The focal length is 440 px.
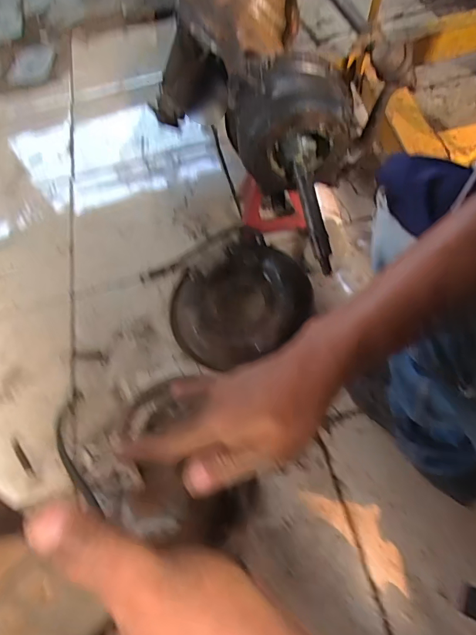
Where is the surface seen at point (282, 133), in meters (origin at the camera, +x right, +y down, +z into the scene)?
(0.061, -0.255, 0.592)

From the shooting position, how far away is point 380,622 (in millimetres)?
576

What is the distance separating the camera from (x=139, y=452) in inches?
11.72

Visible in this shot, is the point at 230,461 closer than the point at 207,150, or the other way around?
the point at 230,461

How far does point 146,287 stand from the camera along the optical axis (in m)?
0.927

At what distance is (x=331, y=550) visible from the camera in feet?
2.071

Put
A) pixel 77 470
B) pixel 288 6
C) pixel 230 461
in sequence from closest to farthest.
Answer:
1. pixel 230 461
2. pixel 77 470
3. pixel 288 6

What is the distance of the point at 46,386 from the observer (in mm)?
814

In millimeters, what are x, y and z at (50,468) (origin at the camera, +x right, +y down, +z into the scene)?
(-311, 249, 733)

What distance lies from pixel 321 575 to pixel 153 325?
1.702 feet

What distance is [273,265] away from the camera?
0.829 meters

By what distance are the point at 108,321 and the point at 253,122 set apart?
499 mm

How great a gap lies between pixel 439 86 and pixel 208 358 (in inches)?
40.62

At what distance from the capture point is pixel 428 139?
31.92 inches

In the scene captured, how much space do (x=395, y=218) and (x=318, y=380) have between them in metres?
0.180

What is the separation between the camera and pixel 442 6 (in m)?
1.401

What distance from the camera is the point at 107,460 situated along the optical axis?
2.419 feet

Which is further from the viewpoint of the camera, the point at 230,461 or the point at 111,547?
the point at 230,461

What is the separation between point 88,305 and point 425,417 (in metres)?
0.680

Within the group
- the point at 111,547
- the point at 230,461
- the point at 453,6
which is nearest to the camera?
the point at 111,547

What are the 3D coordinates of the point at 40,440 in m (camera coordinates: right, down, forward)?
(-0.341, 0.212, 0.763)

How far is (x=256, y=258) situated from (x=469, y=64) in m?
0.877

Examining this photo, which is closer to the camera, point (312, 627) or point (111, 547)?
point (111, 547)
